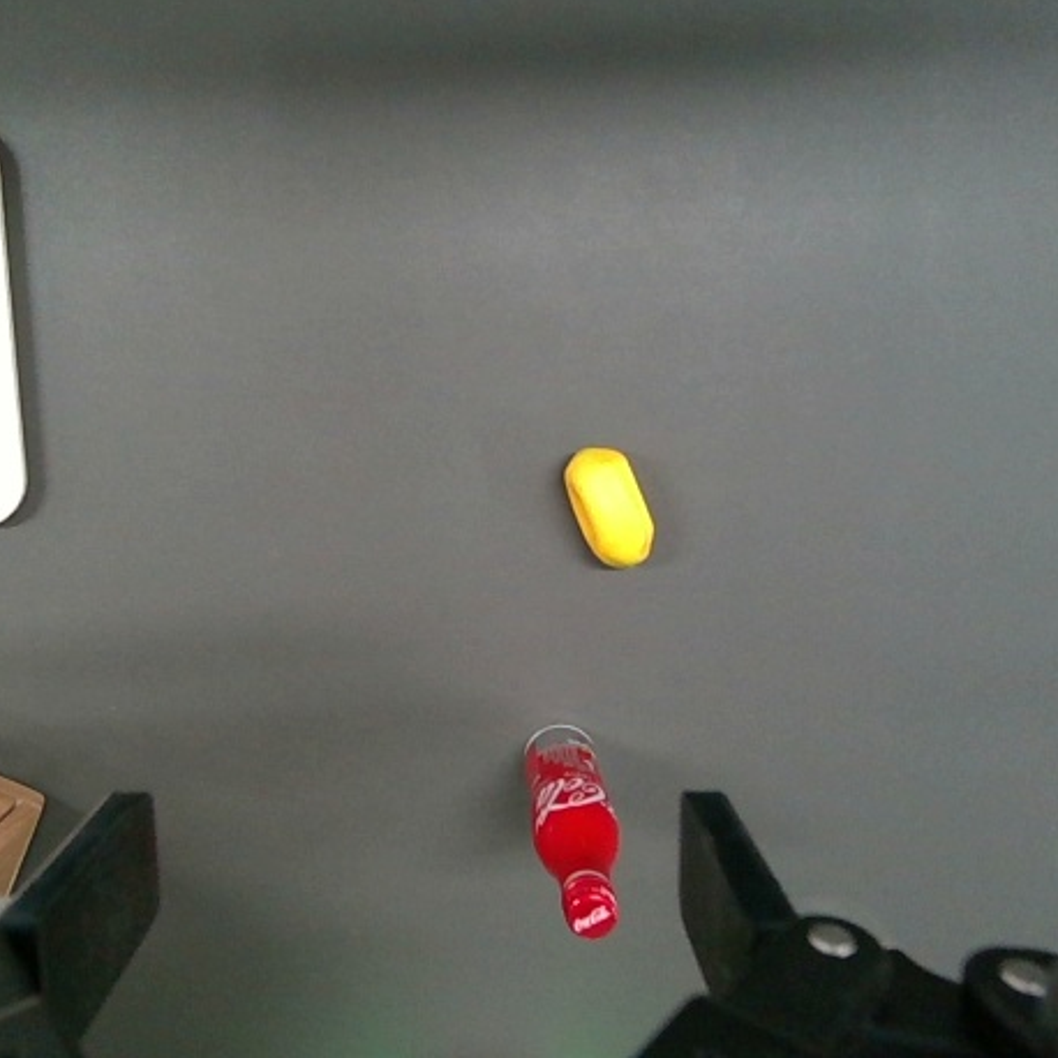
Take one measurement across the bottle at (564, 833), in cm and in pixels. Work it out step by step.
Physical size ~ 4.9 cm
Edge pixels: (535, 837), (617, 827)
Apparent size = sqrt((617 - 535)**2 + (837 - 827)**2) = 83 px
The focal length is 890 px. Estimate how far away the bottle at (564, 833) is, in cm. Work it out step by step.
Distance from the camera = focal length * physical size / apparent size = 890 * 4.9 / 83 = 52.5 cm
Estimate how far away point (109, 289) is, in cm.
58.8
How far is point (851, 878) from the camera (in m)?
0.662
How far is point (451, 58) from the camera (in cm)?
56.4
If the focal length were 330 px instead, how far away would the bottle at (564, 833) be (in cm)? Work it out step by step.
Distance from the camera = focal length * physical size / apparent size = 330 * 4.9 / 83 = 19.5 cm
